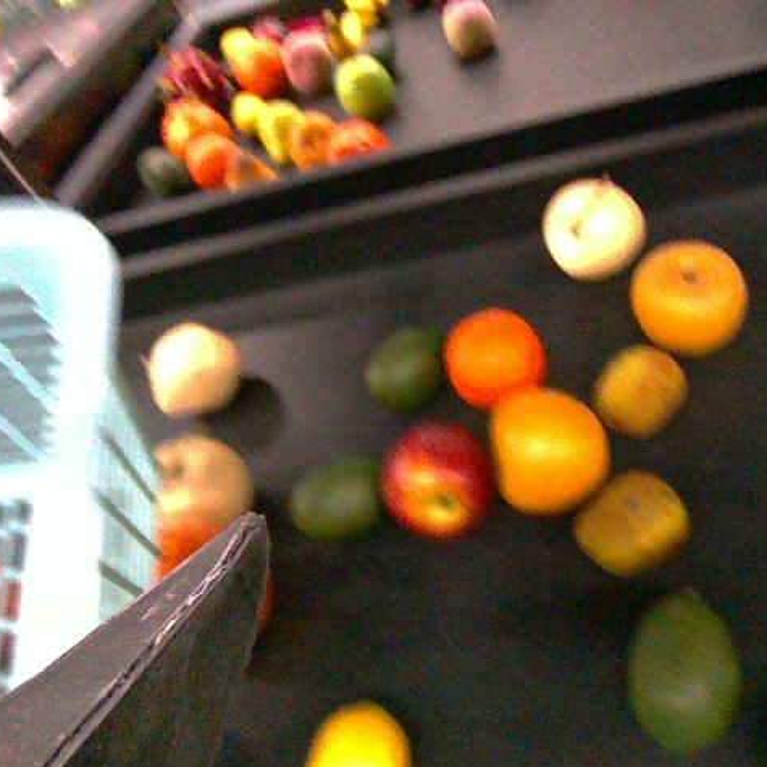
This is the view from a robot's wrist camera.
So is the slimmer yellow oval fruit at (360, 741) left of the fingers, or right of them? I'd say left.
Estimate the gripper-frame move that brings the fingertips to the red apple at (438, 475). Go 0.032 m left, 0.190 m down and 0.267 m forward.
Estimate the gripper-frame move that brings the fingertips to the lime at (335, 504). In the end effector's own frame, reaching the lime at (335, 504) takes a move of 0.108 m left, 0.228 m down and 0.283 m forward.
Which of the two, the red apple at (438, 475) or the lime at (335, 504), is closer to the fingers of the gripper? Nearer: the red apple
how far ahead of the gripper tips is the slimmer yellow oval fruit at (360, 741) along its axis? 0.133 m in the pointing direction.
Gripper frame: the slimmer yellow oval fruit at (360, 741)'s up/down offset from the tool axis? Moving 0.272 m down aligns it.
